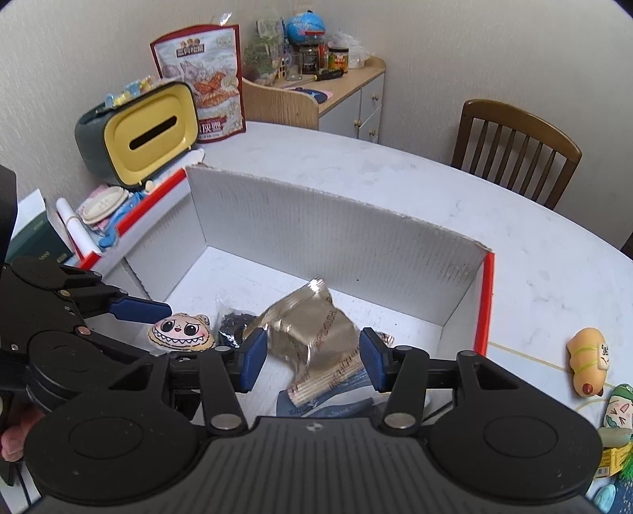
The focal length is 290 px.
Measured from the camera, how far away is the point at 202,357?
0.285 feet

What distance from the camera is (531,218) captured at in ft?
1.213

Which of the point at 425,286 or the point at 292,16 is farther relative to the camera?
the point at 292,16

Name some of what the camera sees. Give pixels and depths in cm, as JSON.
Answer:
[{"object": "gold snack bag", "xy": [317, 332], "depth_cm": 21.3}]

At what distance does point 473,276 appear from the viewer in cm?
20.1

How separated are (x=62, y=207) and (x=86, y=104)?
0.200 m

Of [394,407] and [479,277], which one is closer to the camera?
[394,407]

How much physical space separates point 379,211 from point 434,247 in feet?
0.158

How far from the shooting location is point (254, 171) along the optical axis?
43.6 cm

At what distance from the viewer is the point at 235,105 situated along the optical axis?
18.72 inches

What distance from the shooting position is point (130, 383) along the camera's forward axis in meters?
0.068

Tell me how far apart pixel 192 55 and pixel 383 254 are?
0.466 metres

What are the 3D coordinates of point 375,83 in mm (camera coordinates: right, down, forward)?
(200, -582, 816)

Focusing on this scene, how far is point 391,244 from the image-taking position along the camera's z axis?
22.1 cm

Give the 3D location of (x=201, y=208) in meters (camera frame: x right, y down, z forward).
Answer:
(-0.115, -0.057, 0.286)

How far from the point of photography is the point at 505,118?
0.717 metres

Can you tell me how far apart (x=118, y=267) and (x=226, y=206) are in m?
0.116

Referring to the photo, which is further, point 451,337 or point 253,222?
point 253,222
